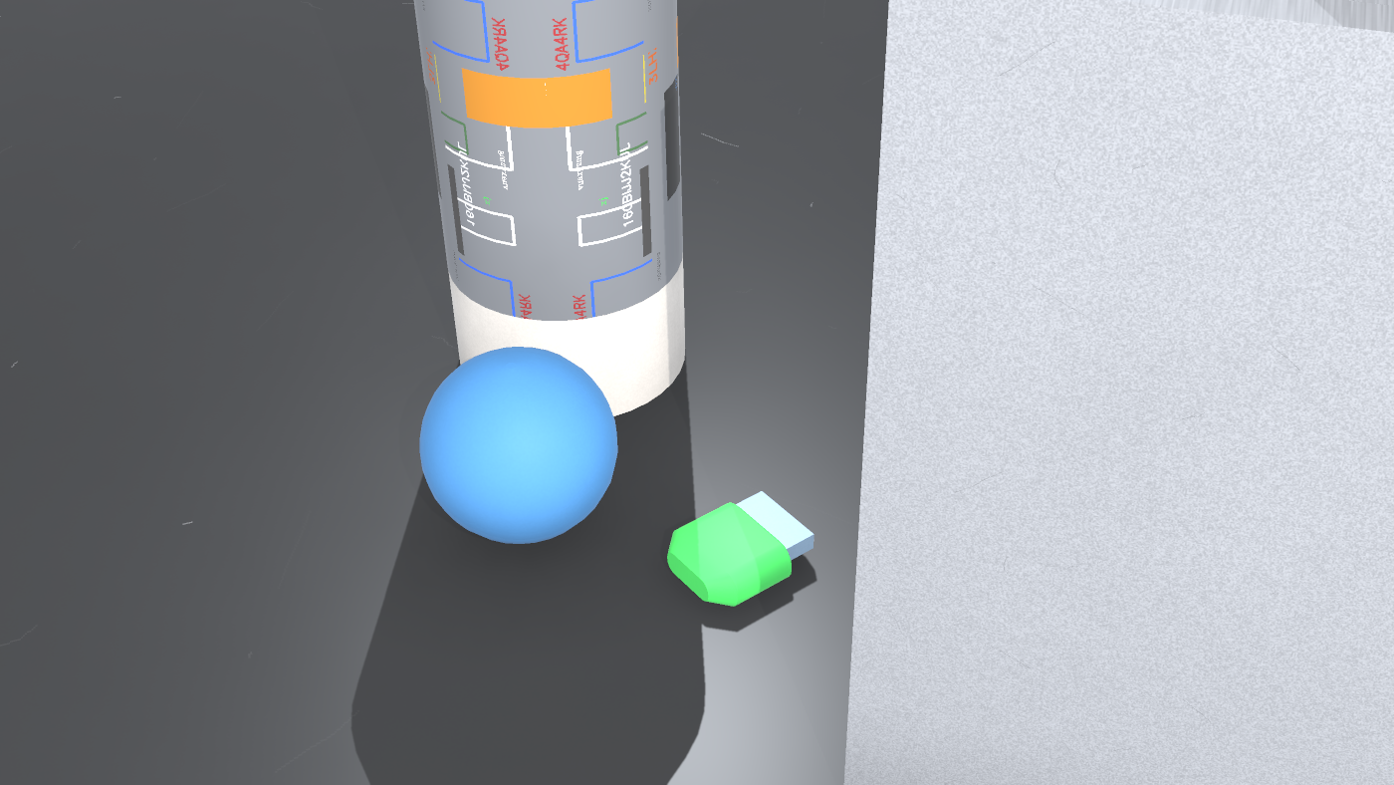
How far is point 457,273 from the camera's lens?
0.522m

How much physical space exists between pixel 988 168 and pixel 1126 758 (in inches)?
5.91

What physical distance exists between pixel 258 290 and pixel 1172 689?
0.368 meters

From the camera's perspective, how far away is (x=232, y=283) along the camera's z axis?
1.981 ft

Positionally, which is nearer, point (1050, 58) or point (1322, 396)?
point (1050, 58)

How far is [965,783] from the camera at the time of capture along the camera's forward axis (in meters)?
0.397

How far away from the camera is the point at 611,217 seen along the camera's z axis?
49.5 centimetres

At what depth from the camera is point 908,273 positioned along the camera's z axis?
31.8 centimetres

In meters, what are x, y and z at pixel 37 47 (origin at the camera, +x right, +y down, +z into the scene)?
(-0.300, -0.157, 0.761)

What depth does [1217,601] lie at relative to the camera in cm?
34.0

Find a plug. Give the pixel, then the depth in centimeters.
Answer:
(738, 550), 47.0 centimeters

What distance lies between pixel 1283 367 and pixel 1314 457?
21 millimetres

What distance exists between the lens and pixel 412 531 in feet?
1.630

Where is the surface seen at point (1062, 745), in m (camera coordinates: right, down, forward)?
(0.083, 0.080, 0.379)

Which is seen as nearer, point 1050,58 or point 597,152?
point 1050,58

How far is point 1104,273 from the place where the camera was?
304mm
